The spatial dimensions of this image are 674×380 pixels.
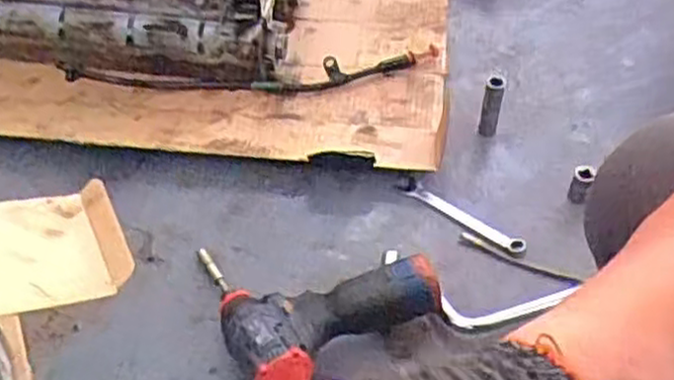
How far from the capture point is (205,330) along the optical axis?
2.515ft

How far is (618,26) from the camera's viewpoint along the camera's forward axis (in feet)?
3.682

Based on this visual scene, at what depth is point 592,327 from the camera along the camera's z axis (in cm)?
26.8

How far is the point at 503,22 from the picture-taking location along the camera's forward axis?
1.099m

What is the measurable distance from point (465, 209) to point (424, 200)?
4.8 cm

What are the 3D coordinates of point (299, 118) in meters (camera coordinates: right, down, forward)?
(-0.047, -0.091, 0.981)

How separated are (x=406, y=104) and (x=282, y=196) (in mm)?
226

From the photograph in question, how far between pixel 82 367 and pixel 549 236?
0.503 metres

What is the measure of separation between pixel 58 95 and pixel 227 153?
265mm

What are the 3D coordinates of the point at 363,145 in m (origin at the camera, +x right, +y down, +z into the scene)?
(0.031, -0.051, 0.899)

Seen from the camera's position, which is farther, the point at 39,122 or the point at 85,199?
the point at 39,122

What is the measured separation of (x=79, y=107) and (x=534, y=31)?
62.8cm

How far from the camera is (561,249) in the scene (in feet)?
2.714

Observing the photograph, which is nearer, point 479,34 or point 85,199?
point 85,199

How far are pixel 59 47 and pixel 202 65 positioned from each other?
0.201 meters

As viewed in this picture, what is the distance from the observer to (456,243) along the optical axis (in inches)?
32.92

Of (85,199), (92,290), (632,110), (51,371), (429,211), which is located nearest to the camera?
(92,290)

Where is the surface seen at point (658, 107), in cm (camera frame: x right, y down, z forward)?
(44.0, -11.3, 105.5)

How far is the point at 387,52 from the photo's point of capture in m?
1.098

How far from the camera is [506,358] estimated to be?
0.246 meters

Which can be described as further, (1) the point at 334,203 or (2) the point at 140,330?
(1) the point at 334,203

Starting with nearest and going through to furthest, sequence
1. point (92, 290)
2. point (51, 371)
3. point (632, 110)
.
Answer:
point (92, 290) → point (51, 371) → point (632, 110)

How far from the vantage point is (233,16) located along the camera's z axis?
97.0 centimetres
